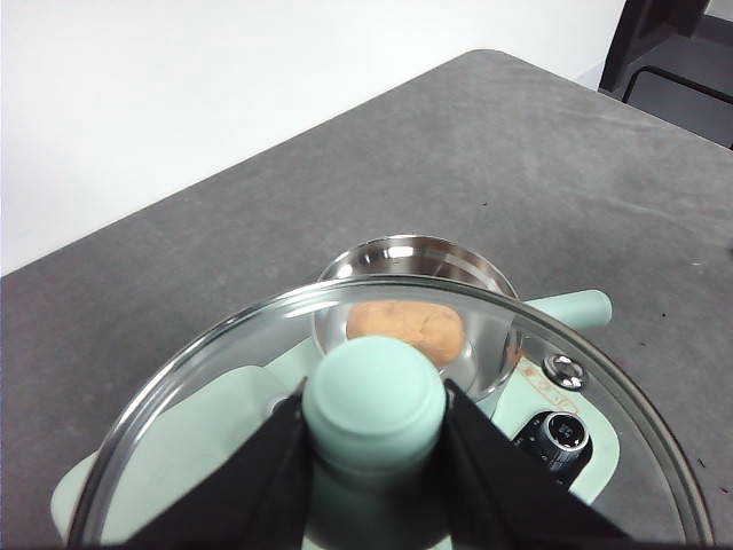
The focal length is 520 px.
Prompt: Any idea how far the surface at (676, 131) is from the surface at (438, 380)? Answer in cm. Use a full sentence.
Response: From the surface at (676, 131) to the surface at (438, 380) it is 85.5cm.

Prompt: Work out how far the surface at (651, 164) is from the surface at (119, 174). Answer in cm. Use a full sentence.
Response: In the real scene, the surface at (651, 164) and the surface at (119, 174) are separated by 70.1cm, point to point.

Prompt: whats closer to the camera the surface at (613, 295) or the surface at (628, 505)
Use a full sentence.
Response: Of the surface at (613, 295) and the surface at (628, 505), the lower depth value goes to the surface at (628, 505).

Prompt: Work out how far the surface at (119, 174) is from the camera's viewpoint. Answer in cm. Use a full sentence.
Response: The distance between the lens and the surface at (119, 174) is 60.3cm.

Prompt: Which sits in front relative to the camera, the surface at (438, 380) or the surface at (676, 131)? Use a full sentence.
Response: Of the surface at (438, 380) and the surface at (676, 131), the camera is closer to the surface at (438, 380).

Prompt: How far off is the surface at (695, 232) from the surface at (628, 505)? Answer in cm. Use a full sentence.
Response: The Euclidean distance from the surface at (628, 505) to the surface at (695, 232) measures 38.3cm.

